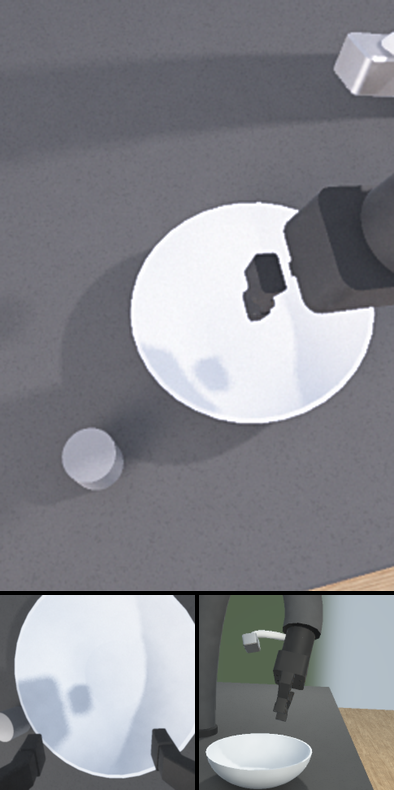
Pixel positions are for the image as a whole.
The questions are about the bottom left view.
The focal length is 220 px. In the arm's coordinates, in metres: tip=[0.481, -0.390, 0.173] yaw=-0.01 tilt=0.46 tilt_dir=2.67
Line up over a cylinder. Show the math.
Cylinder: at (9, 724)
Where the gripper would land: (138, 704)
Offset right in the image ≈ -0.162 m
Offset up in the image ≈ -0.029 m
Image right, in the arm's axes = (cos(yaw), sin(yaw)) = (cos(-0.01), sin(-0.01)) = (1.000, -0.010)
Image up, in the arm's axes = (-sin(yaw), cos(yaw)) = (0.010, 1.000)
Move = offset right × image right + offset up × image up = -0.162 × (1.000, -0.010) + (-0.029) × (0.010, 1.000) = (-0.162, -0.027) m
Target = tip + move = (0.481, -0.390) + (-0.162, -0.027) = (0.319, -0.417) m
Length of the move = √((-0.162)² + (-0.027)²) = 0.164 m
Lined up before the move (within 0.02 m)? 0.164 ≥ 0.02, so no
